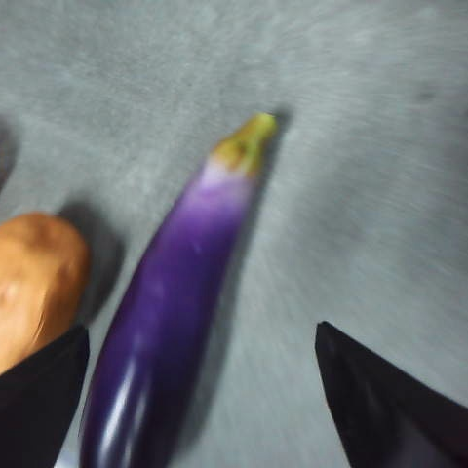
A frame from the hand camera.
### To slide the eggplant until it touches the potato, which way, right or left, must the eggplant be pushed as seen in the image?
left

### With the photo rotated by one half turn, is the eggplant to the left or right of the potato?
left

